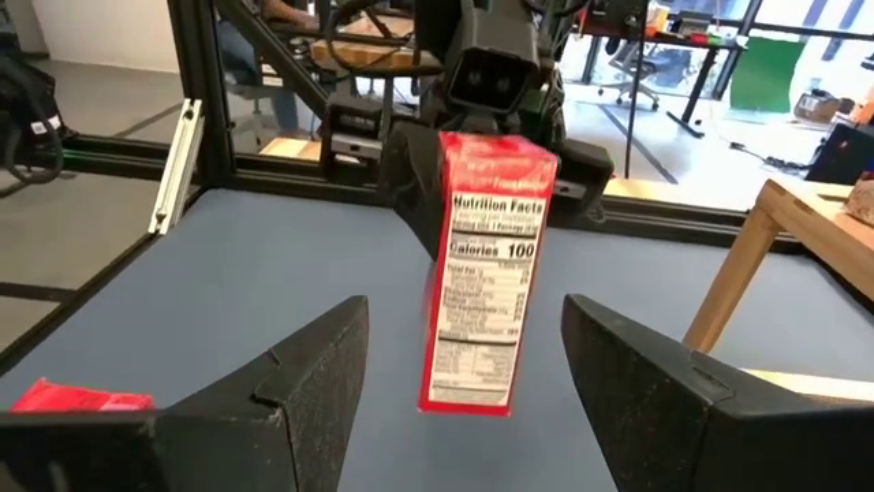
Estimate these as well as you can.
The box at (499,170) has a depth from the camera of 0.154m.
To line up with the box at (499,170), the gripper must shift right.
